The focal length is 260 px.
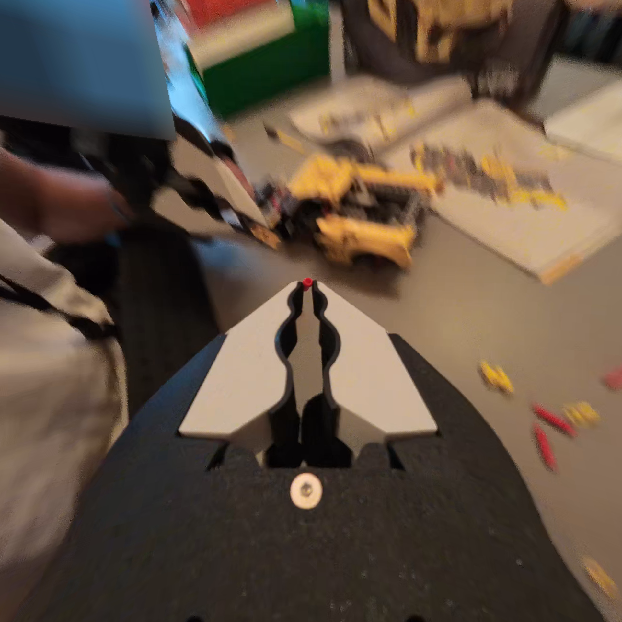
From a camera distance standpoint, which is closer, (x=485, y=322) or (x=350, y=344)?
(x=350, y=344)

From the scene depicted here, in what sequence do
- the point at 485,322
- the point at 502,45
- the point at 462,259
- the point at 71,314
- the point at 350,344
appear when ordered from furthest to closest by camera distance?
1. the point at 502,45
2. the point at 71,314
3. the point at 462,259
4. the point at 485,322
5. the point at 350,344

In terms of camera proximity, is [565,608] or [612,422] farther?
[612,422]

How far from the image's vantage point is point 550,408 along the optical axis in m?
0.192

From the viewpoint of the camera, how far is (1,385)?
20.2 centimetres

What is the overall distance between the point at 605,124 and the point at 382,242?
1.184 feet

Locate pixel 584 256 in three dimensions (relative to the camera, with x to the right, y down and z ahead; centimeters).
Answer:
(26.1, -5.2, 24.9)

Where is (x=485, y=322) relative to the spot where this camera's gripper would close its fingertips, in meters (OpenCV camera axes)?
(0.158, 0.026, 0.083)

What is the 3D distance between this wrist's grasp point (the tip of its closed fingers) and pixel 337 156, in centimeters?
35.8

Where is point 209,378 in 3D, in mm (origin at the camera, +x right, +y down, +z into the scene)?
(-30, 20, 78)

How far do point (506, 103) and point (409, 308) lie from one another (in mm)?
395

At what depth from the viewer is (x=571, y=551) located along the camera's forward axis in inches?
6.00

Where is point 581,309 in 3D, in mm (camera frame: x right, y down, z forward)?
(232, -2, 224)

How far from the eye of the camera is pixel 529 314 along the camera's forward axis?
0.231m

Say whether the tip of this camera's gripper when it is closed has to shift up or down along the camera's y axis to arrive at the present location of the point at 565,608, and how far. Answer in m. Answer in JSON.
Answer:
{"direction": "down", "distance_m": 0.060}

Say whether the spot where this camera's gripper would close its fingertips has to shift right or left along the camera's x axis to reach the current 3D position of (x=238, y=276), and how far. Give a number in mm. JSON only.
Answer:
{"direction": "left", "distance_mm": 90}

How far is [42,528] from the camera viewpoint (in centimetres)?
20.4

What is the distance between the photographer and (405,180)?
11.22 inches

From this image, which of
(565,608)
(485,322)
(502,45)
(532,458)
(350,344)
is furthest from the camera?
(502,45)

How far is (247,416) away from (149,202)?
239 mm

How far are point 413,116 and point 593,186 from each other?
0.233 metres

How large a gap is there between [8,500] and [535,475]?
1.193 feet

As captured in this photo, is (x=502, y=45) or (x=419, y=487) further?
(x=502, y=45)

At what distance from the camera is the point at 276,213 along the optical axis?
32.5cm

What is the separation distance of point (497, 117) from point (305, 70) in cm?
41.7

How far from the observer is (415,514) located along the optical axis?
0.046m

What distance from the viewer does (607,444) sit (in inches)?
6.87
